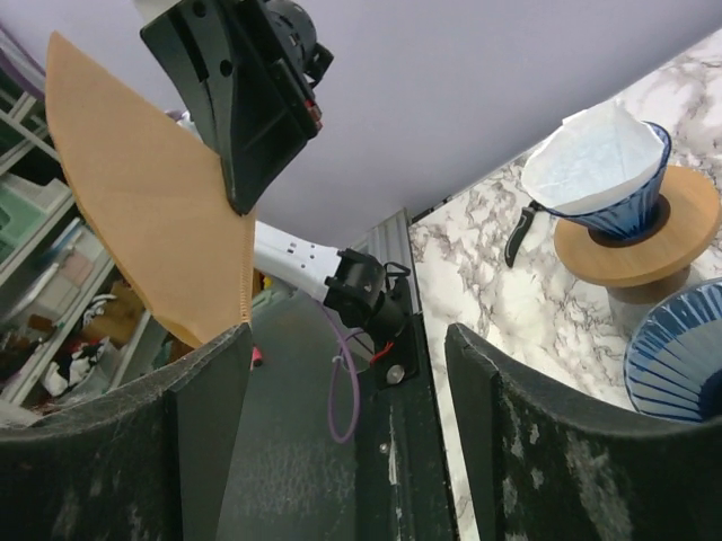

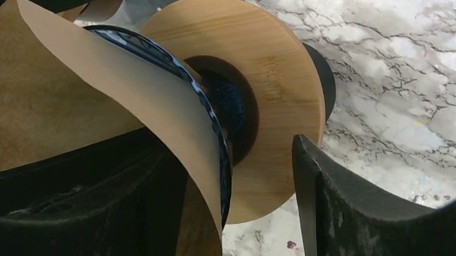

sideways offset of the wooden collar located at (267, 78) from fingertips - 0.013 m right
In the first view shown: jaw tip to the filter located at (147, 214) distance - 0.098 m
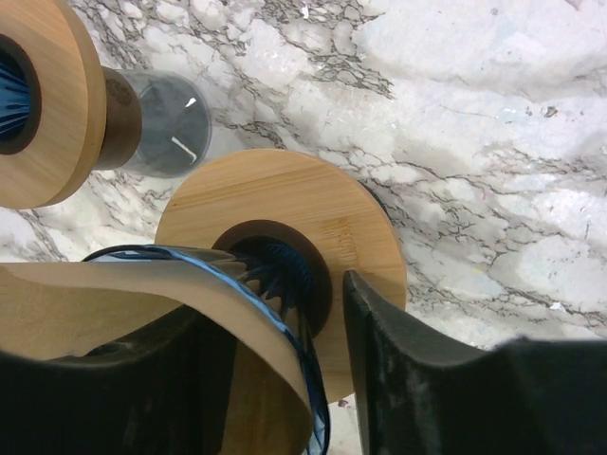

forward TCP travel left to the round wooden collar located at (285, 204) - 0.027 m
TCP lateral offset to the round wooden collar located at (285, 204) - 0.003 m left
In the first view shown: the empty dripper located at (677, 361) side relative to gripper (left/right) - Right
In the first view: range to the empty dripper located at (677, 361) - 0.240 m
